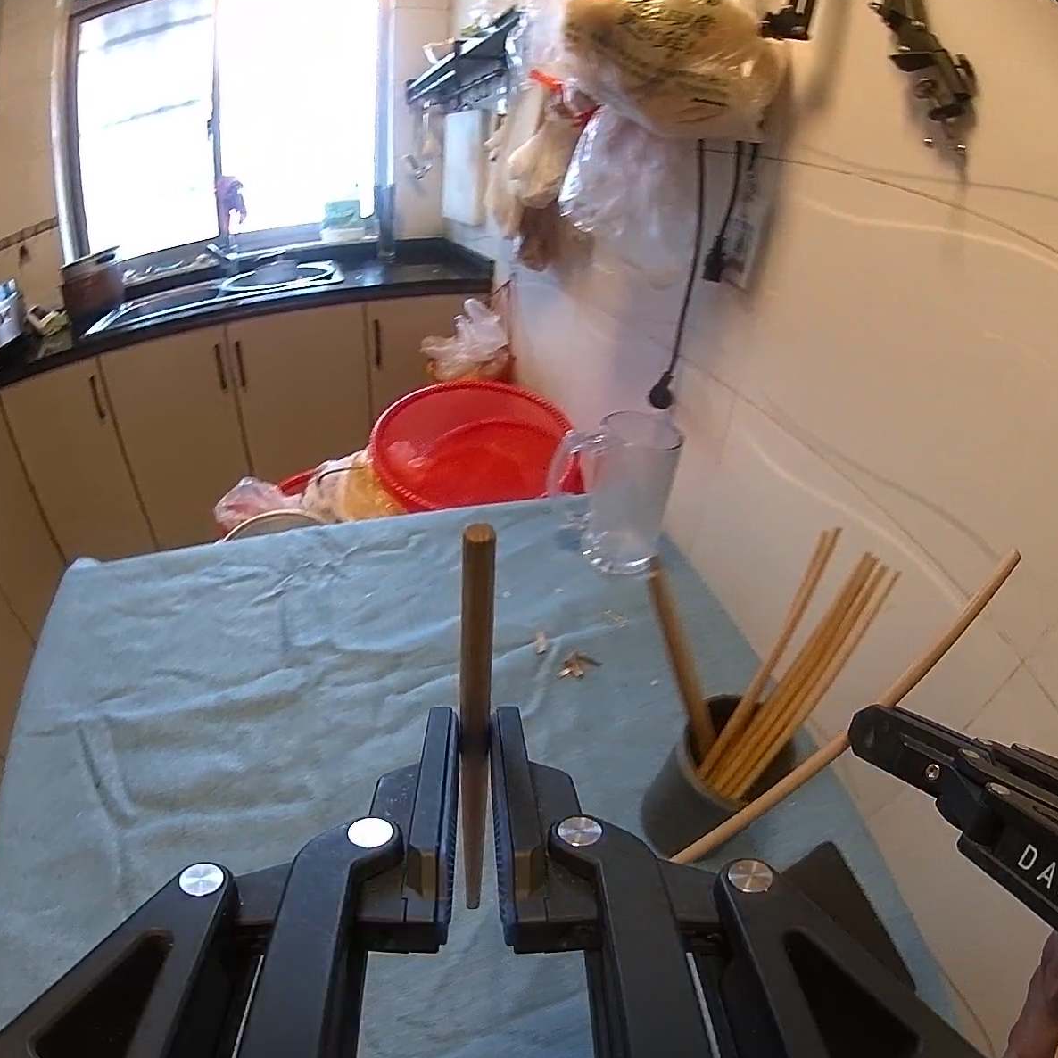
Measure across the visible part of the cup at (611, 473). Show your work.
True span ≈ 15.8 cm
Edges: (589, 560), (628, 411)
Span in pixels = √((628 - 589)² + (560 - 411)²) = 154 px
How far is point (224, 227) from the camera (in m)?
1.286
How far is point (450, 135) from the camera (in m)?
1.226
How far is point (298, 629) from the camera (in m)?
0.480
